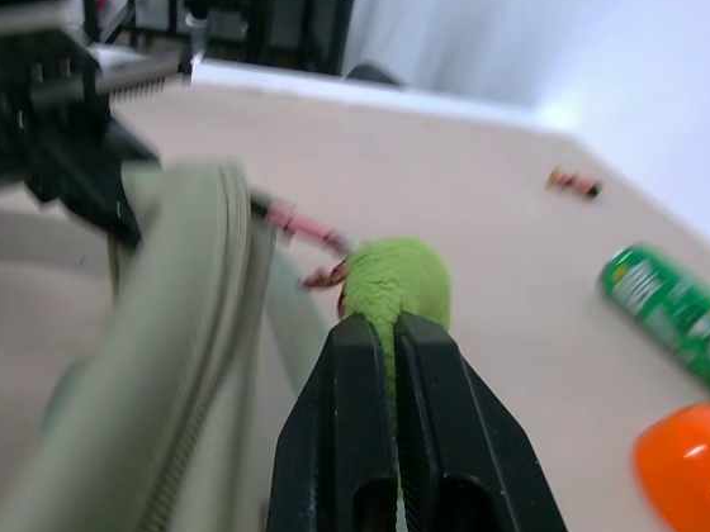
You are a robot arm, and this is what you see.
Check whether the distance from the camera to the point at x=587, y=188 is below 0.26 m.
No.

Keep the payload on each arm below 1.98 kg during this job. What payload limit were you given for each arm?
1.98 kg

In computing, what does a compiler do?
Translates source code into lower-level code

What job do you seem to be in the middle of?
Handling a fuzzy item beside a zippered bag

The spot @ x=398, y=279 and the point at x=375, y=378: which of them is farther from the lens?
The spot @ x=398, y=279.

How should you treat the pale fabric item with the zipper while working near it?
Gently, without snagging the zipper

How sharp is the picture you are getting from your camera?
It is rather soft, with much of the scene blurred.

